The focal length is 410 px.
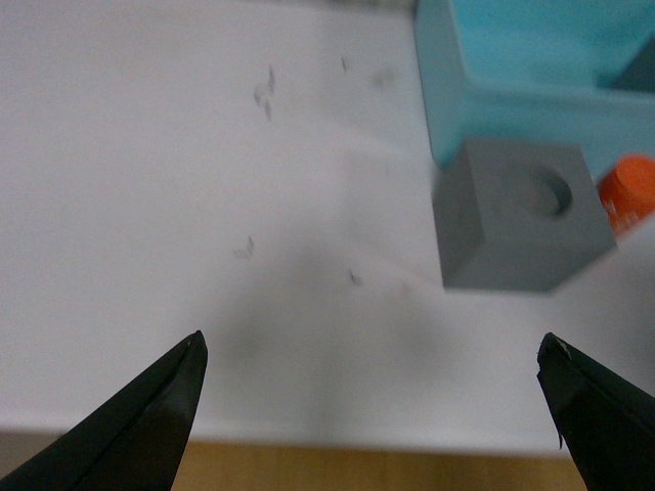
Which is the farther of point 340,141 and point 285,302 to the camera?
point 340,141

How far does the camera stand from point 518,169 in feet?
0.957

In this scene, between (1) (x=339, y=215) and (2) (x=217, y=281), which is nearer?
(2) (x=217, y=281)

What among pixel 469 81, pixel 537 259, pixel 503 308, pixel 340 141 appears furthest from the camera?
pixel 340 141

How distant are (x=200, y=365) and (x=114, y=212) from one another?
0.936ft

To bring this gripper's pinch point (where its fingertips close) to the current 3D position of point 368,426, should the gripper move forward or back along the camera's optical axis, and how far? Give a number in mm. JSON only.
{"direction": "forward", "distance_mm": 173}

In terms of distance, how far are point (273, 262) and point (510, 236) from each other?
0.174 meters

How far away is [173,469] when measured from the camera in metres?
0.085

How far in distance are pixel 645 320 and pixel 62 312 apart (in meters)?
0.452

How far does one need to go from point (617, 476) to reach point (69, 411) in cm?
29.7

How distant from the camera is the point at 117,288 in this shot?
0.305 metres

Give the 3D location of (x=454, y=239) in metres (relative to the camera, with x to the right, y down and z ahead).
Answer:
(0.096, -0.009, 0.306)

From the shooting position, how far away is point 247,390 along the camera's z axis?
10.97 inches

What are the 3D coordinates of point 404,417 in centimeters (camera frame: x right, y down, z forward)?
(5.3, 11.4, 27.9)

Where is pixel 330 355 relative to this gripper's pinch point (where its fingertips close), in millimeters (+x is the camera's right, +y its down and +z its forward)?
(-7, 54, 193)

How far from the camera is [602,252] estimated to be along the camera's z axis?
0.266m

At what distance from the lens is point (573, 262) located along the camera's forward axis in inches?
11.03

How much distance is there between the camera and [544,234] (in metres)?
0.262

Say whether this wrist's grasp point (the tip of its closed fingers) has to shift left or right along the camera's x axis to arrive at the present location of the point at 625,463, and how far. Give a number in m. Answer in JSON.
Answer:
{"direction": "right", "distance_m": 0.046}

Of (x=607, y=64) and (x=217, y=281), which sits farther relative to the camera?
(x=607, y=64)

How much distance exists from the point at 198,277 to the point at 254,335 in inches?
2.52

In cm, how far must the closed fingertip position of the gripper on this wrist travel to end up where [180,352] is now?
4.3

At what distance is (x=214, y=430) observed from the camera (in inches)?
10.42

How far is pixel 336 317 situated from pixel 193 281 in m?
0.112

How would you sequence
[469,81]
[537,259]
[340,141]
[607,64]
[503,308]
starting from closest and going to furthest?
[537,259] < [469,81] < [503,308] < [340,141] < [607,64]

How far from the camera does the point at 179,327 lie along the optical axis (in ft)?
0.968

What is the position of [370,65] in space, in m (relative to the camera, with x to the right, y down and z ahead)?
(0.048, -0.204, 0.448)
